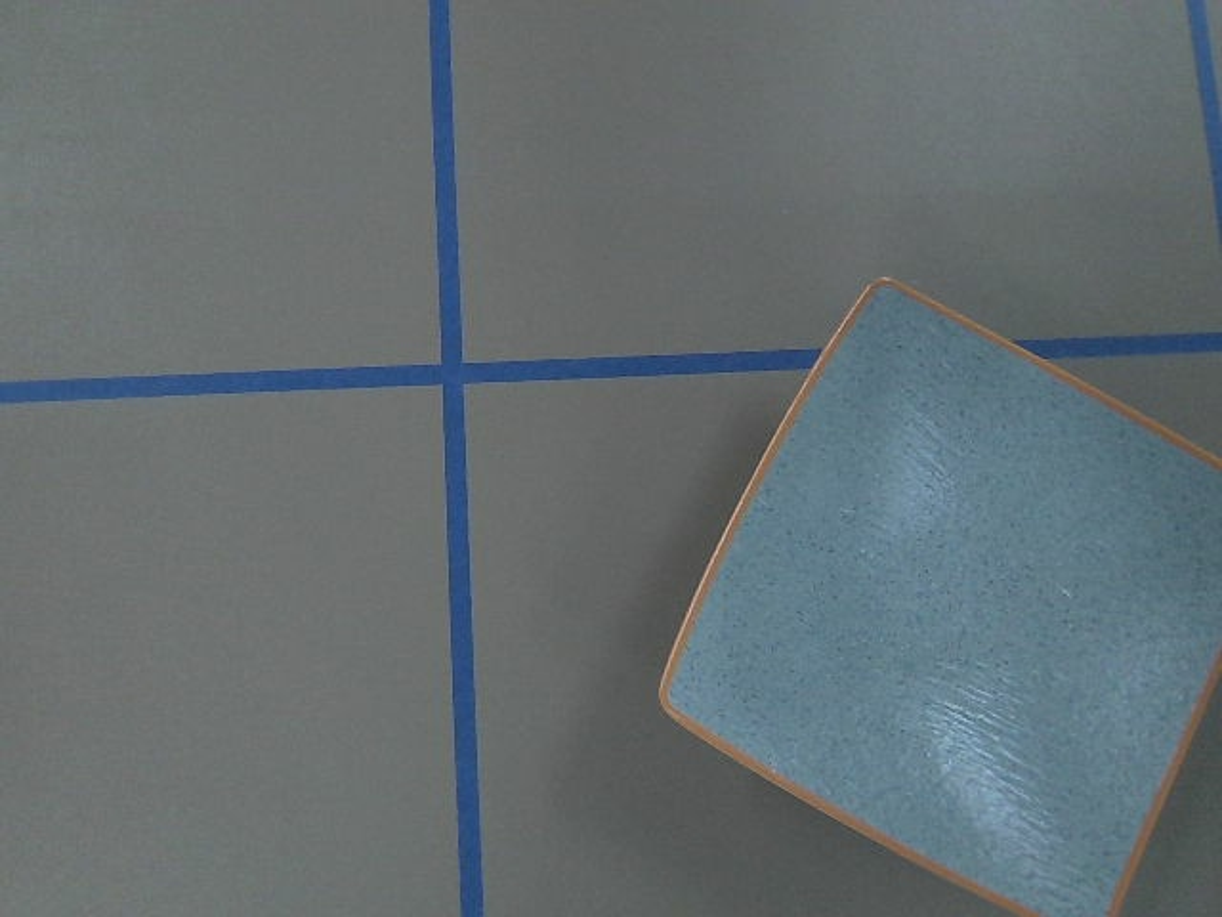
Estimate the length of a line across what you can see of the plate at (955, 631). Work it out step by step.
True span ≈ 21.7 cm
Opposite edges: (748, 487), (1196, 727)
Span in the image = √((1196 − 748)² + (727 − 487)²) = 508 px
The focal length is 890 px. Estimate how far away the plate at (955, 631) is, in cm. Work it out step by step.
Depth = focal length × true span / span in the image = 890 × 21.7 / 508 = 38.0 cm
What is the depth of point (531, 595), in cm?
42.1
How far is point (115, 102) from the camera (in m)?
0.433
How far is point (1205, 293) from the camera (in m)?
0.459
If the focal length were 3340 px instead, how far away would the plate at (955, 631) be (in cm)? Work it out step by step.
Depth = focal length × true span / span in the image = 3340 × 21.7 / 508 = 142.7 cm
